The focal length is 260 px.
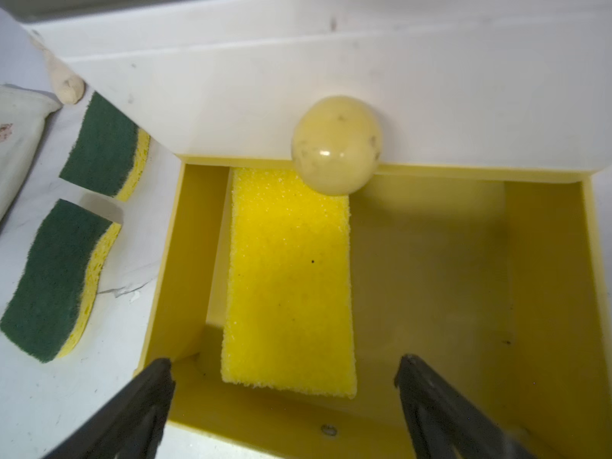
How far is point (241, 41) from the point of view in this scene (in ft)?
0.215

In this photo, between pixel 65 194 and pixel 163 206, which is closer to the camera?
pixel 163 206

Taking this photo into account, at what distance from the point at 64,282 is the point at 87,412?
0.095 m

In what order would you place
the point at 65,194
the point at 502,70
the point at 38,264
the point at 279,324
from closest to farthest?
the point at 502,70 → the point at 279,324 → the point at 38,264 → the point at 65,194

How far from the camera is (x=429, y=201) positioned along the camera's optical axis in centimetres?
17.9

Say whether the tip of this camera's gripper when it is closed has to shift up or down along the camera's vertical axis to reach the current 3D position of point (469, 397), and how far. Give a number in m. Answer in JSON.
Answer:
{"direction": "down", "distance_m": 0.039}

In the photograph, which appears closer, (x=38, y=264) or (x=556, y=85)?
(x=556, y=85)

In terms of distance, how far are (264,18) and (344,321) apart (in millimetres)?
123

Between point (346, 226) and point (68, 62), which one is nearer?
point (68, 62)

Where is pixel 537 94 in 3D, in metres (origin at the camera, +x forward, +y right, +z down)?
(0.072, 0.059, -0.033)

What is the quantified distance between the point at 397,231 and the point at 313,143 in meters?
0.121

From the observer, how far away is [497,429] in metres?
0.067

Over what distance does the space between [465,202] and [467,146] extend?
0.304 feet

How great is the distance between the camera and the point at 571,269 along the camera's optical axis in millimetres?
118

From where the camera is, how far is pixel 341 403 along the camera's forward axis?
0.164 metres

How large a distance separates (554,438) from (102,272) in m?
0.304

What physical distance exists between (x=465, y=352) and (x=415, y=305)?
1.33 inches

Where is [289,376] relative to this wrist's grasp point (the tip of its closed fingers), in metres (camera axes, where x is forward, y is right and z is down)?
(0.041, -0.001, 0.023)

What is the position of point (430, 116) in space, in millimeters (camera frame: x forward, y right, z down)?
(83, 38, -33)

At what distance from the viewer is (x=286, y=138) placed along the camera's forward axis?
0.346ft

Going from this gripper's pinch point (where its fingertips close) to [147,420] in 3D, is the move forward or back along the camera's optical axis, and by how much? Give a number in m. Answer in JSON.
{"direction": "back", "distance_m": 0.017}

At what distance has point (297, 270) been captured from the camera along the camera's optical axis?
0.467 feet

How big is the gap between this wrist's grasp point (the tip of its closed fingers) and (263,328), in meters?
0.047

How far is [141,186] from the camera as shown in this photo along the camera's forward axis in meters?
0.225

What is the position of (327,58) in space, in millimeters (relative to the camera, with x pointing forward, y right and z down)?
(68, 5, -42)

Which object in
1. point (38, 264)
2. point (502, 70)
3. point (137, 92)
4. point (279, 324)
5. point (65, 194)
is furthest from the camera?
point (65, 194)

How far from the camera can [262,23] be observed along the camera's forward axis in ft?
0.198
